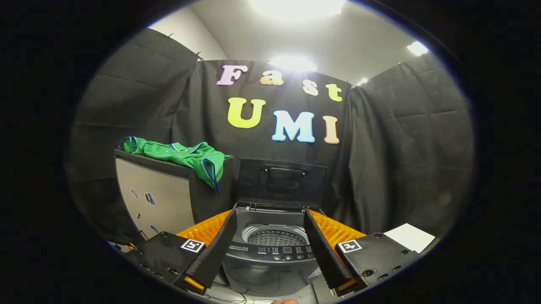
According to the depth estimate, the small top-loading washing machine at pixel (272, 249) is 0.29 m from the camera.
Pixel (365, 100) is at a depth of 1.03 m.
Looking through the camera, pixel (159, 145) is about 0.40 m away.
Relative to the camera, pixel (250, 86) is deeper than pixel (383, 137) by 0.26 m.
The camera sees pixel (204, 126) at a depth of 1.02 m.
